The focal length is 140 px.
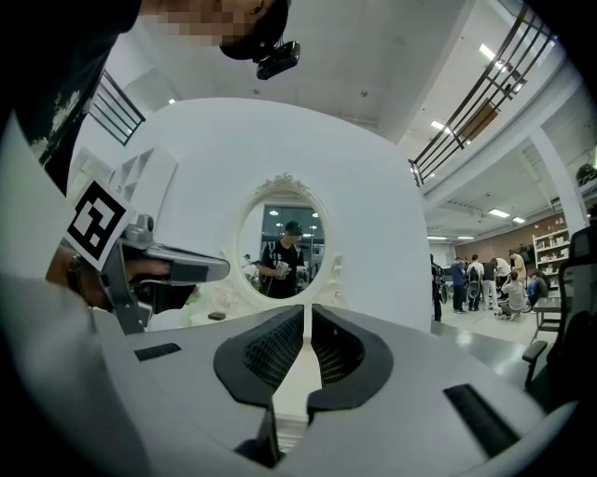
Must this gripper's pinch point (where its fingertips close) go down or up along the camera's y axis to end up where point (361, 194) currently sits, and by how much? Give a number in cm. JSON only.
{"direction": "up", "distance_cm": 29.6}

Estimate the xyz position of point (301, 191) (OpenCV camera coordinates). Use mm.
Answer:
(-2, -240, 716)

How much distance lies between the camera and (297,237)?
71.9 cm

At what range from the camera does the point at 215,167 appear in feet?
2.646

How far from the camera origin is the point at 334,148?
0.825 meters

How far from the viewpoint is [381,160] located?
2.688 ft

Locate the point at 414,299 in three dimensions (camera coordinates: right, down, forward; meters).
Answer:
(0.619, 0.343, 0.619)

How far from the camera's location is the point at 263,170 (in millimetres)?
776

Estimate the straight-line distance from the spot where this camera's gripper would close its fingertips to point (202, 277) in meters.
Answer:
0.109

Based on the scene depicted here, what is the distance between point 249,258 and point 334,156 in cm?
78.7

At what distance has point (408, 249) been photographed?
682 mm

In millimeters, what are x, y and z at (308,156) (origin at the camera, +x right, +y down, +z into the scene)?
(37, -494, 798)

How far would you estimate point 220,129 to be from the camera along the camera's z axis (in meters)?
0.908

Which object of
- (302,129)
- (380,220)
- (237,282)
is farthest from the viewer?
(302,129)

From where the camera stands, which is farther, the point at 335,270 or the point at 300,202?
the point at 300,202

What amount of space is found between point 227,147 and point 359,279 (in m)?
1.197

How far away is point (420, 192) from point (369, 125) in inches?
117.70

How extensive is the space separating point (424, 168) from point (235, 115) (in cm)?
386.0

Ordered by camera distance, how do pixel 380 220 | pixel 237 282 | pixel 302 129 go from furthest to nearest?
pixel 302 129 > pixel 380 220 > pixel 237 282

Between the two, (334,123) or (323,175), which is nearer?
(323,175)

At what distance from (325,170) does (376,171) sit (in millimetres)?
339

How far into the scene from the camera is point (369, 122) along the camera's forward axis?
3.576 m

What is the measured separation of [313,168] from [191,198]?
791 mm

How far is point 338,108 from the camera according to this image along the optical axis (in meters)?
3.347

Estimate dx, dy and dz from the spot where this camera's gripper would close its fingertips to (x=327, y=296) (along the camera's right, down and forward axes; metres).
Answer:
(0.122, 0.214, 0.494)

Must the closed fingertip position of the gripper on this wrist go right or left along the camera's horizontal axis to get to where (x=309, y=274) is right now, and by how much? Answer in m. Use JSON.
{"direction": "right", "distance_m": 0.041}

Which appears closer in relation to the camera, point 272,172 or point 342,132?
point 272,172
